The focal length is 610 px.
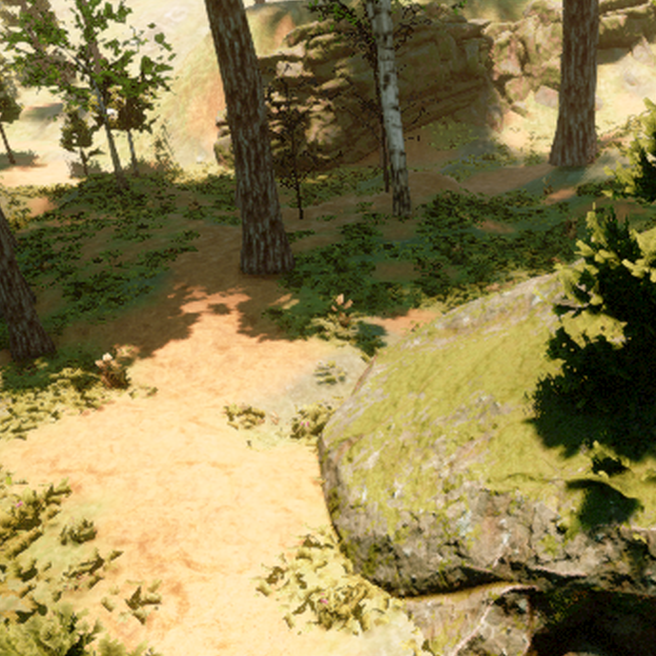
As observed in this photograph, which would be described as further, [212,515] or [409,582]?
[212,515]

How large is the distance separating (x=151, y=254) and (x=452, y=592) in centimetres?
1586

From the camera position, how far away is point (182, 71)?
4016 centimetres

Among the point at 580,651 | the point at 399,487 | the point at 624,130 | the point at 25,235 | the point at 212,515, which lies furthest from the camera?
the point at 624,130

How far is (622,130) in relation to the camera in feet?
98.9

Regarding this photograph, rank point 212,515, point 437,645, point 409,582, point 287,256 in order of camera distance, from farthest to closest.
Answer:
point 287,256, point 212,515, point 409,582, point 437,645

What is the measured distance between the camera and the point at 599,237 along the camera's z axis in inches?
269

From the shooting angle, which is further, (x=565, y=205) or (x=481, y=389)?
(x=565, y=205)

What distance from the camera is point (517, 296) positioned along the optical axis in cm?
1126

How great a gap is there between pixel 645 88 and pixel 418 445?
3504 centimetres

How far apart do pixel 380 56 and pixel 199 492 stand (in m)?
16.7

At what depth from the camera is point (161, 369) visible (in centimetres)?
1498

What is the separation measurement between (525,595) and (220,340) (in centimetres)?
1020

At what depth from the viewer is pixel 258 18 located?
37684 mm

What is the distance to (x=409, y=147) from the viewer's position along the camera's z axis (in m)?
36.6

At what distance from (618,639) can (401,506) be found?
3.25 m

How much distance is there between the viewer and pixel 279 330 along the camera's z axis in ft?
50.9

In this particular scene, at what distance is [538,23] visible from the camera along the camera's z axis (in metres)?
37.8

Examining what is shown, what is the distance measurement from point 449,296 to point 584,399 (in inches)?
373

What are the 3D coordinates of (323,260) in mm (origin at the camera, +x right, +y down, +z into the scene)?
(-39, -2004, 19736)

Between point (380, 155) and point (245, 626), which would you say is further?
point (380, 155)

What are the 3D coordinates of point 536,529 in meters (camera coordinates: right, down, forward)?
(2.51, 2.43, 6.85)

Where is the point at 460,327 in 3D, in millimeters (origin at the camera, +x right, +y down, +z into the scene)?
(2662, 21, 11954)
